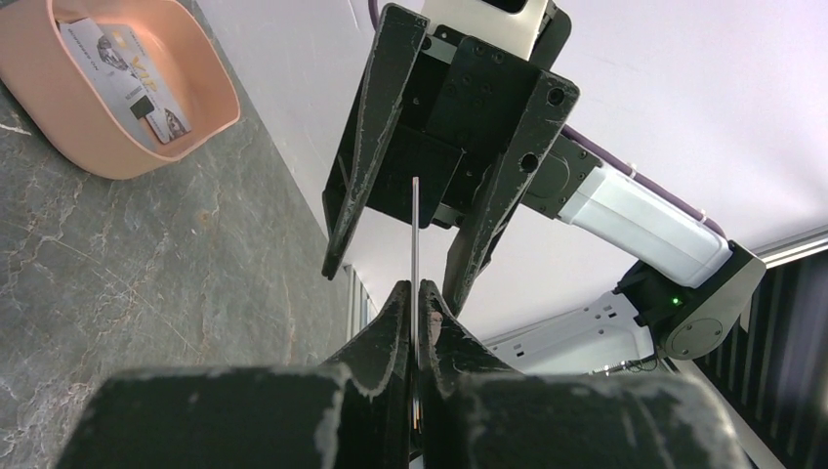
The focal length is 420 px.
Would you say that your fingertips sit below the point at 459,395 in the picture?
no
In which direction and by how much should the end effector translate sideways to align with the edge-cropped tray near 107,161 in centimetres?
17.1 centimeters to the left
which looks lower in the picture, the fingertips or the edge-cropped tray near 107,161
the fingertips
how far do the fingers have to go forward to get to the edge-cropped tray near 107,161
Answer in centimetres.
10.0 centimeters
